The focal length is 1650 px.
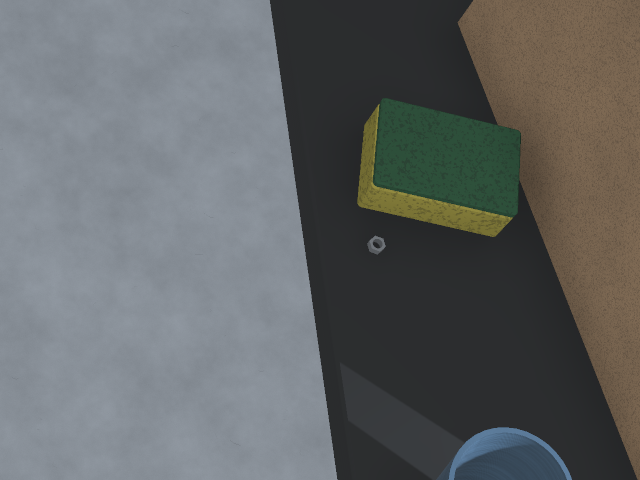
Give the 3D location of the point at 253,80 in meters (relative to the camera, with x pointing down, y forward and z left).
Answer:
(-0.199, 2.058, 0.083)

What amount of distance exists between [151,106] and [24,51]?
164 millimetres

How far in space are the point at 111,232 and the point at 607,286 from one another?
982mm

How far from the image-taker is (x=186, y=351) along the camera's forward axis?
6.177 feet

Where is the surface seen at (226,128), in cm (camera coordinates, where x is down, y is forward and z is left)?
(-13.6, 201.8, 11.4)

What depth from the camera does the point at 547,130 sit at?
1060mm

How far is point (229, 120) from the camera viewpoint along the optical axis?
2.024 m

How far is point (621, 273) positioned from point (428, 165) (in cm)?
13.8

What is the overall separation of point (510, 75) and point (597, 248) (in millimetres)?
136

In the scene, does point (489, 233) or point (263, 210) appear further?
point (263, 210)

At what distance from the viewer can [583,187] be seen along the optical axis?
1033 mm

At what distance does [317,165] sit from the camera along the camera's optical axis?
1061mm

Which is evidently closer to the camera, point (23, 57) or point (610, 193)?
point (610, 193)

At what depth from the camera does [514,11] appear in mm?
1070

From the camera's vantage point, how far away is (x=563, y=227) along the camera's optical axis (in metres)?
1.063

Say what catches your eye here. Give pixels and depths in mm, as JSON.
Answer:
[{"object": "sponge", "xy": [439, 168], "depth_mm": 1042}]

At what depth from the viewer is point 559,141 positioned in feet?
3.442

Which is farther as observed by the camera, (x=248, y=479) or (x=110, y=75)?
(x=110, y=75)
